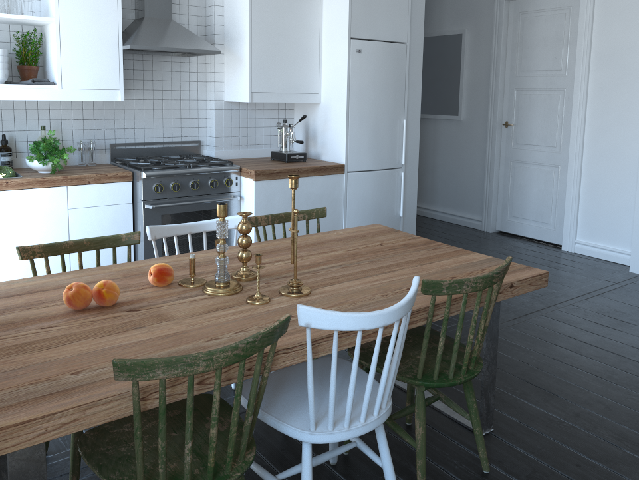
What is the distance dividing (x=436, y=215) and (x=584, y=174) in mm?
1835

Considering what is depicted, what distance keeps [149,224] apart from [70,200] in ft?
1.62

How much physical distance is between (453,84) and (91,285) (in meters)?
5.06

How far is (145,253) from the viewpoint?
12.4ft

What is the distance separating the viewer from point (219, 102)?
4409 millimetres

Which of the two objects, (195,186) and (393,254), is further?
(195,186)

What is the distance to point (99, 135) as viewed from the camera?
13.4 ft

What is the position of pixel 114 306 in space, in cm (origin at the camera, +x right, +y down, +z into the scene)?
(-66, 21, 191)

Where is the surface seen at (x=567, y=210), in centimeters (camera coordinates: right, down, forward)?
(228, -28, 539)

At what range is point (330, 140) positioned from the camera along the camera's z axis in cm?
448

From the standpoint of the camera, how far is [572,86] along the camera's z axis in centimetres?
523

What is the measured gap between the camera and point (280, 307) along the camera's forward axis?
6.33ft

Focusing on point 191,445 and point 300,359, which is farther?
point 300,359

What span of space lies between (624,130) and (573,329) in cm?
215

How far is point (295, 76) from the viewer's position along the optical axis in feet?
14.2

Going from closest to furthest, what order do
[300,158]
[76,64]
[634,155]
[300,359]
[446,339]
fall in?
1. [300,359]
2. [446,339]
3. [76,64]
4. [300,158]
5. [634,155]

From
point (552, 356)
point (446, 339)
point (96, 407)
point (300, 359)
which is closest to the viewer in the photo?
point (96, 407)

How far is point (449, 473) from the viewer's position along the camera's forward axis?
2.31 metres

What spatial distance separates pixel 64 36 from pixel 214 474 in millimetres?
2932

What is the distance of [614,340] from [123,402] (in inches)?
120

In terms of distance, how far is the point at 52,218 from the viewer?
3545 mm

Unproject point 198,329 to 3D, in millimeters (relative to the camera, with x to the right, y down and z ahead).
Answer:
(-353, 257, 1746)

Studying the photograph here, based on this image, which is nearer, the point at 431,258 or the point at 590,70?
the point at 431,258
